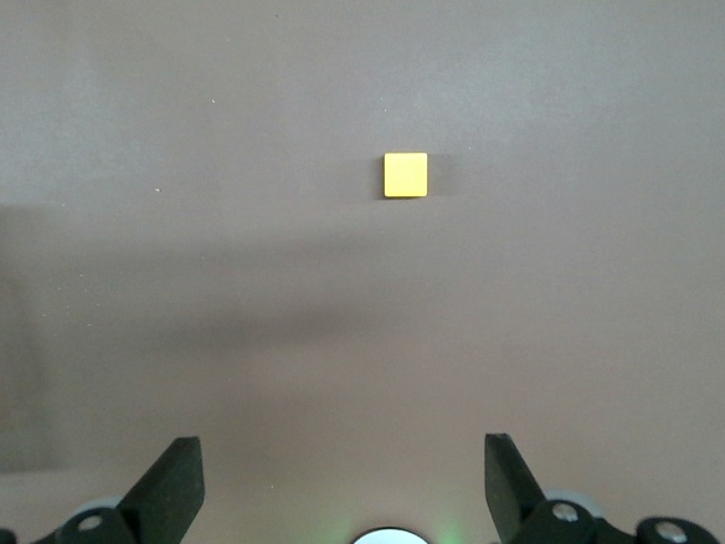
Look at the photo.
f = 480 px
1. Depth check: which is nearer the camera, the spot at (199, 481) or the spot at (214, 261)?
The spot at (199, 481).
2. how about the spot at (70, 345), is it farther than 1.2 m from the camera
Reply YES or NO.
NO.
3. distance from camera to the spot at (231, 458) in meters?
0.712 m.
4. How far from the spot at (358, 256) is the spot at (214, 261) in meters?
0.192 m.
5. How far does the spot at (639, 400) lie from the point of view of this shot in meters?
0.656 m.
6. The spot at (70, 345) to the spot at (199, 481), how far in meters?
0.642 m.
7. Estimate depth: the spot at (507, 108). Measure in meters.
0.578 m.
